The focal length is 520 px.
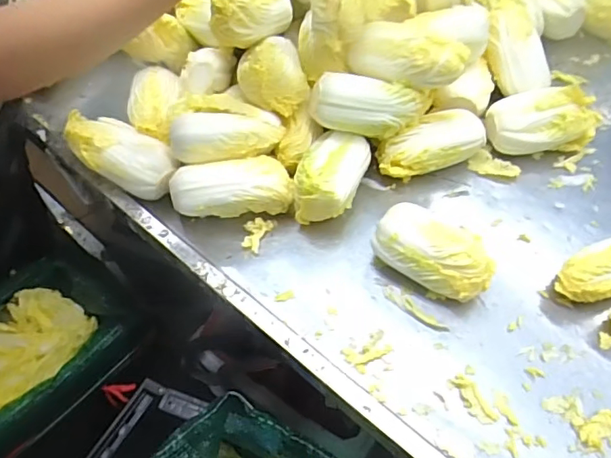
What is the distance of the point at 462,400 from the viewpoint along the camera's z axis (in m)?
0.52

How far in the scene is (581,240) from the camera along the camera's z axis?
2.034 feet

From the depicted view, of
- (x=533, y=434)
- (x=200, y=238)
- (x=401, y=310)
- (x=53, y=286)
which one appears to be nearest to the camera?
(x=533, y=434)

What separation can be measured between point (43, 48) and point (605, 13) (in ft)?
2.70

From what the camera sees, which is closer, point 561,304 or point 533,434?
point 533,434

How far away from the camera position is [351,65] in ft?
2.16

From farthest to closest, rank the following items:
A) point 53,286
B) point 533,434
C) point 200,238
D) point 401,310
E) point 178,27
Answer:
point 53,286 → point 178,27 → point 200,238 → point 401,310 → point 533,434

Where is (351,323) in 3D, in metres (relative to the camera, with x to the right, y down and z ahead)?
(0.050, 0.103, 0.568)

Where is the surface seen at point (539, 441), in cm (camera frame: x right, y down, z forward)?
(22.2, 20.2, 49.4)

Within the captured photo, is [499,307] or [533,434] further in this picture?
[499,307]

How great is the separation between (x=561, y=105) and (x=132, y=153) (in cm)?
54.3

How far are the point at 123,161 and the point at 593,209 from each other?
0.58 meters

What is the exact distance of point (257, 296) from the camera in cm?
58.7

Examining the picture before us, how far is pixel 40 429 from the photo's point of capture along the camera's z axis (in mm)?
771

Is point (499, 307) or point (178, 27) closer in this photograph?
point (499, 307)

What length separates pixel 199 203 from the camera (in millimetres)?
608

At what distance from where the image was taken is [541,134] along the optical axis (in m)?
0.67

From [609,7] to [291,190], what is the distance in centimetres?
61.5

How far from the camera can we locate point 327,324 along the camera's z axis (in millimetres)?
570

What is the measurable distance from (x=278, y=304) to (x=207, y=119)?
236mm

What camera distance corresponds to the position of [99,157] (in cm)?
63.5

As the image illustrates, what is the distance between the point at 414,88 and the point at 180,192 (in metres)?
0.31

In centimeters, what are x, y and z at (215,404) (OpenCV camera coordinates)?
(-10.9, 21.3, 63.0)
